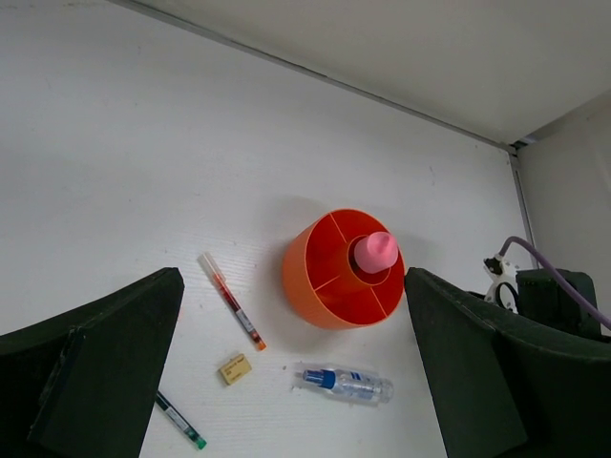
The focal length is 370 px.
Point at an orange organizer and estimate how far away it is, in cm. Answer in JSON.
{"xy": [359, 305], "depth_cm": 48.2}
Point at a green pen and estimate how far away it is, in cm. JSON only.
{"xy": [168, 409], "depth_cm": 39.6}
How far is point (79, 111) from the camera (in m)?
0.458
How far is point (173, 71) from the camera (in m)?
0.537
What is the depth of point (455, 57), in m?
0.647
